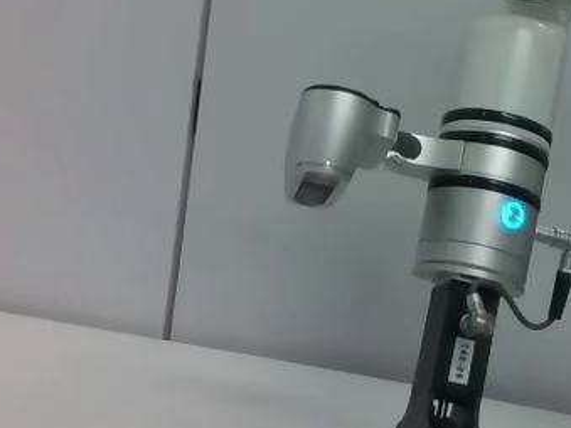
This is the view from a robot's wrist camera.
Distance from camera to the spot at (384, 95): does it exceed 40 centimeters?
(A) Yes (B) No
(A)
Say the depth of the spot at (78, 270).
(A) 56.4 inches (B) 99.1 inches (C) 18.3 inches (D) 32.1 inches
(D)
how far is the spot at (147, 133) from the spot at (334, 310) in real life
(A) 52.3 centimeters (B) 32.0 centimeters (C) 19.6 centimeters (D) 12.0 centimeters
(C)
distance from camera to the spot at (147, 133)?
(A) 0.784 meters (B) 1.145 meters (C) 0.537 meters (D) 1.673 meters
(A)
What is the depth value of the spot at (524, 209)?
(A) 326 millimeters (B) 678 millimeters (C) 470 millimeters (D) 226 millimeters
(C)
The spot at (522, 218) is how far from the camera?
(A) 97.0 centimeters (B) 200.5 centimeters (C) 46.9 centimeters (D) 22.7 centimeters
(C)
